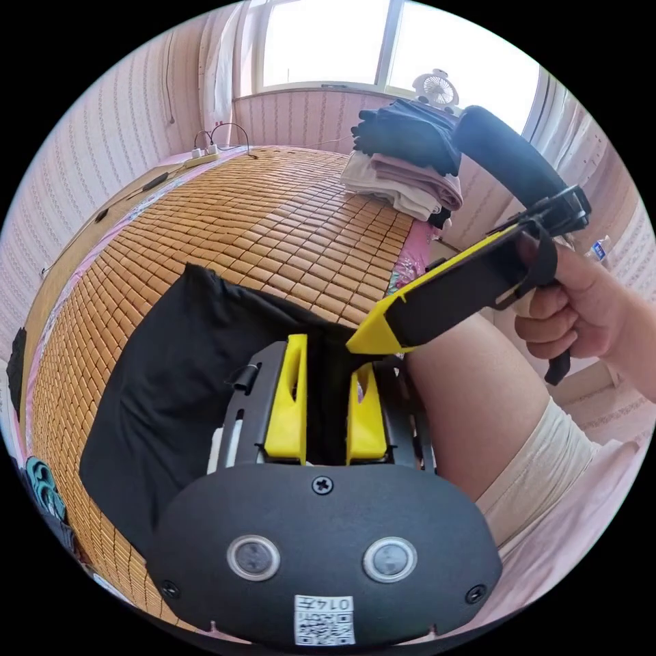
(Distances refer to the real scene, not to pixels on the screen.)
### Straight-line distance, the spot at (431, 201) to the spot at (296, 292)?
It comes to 41.3 centimetres.

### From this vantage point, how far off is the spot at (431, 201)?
I'd say 37.5 centimetres.

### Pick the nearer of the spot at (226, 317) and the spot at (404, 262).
The spot at (226, 317), by the look of it.

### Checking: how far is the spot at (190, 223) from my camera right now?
36.6 centimetres, roughly.

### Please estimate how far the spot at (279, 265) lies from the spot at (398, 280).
About 21.2 centimetres apart.

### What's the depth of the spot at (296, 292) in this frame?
About 28.9 centimetres from the camera.

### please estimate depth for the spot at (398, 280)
It's about 32.4 centimetres away.

